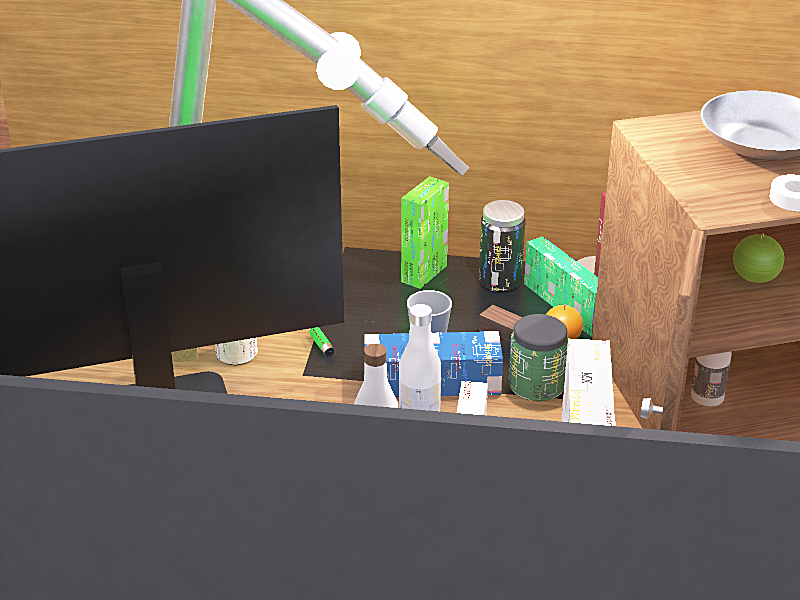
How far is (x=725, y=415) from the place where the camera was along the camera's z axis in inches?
84.03

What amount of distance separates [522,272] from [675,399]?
72.1 centimetres

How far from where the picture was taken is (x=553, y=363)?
2133mm

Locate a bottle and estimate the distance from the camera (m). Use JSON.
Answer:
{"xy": [710, 378], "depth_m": 2.124}

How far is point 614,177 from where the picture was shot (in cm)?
209.4

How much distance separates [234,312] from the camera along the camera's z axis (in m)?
2.07

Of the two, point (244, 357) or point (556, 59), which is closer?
point (244, 357)

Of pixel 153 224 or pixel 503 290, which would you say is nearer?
pixel 153 224

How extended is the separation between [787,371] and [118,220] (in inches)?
41.58

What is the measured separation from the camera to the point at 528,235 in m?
2.74

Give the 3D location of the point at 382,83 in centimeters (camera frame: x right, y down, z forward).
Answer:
(-2.6, -32.7, 214.3)

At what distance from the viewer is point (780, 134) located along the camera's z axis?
2.03 m

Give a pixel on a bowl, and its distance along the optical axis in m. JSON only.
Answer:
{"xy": [755, 123], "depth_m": 2.053}

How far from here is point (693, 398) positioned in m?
2.16

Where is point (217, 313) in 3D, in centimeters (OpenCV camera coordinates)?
(-26.5, 2.0, 206.3)

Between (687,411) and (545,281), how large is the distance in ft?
1.20

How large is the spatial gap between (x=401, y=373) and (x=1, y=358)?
0.56 m

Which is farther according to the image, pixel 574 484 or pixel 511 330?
pixel 511 330

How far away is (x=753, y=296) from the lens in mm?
2047
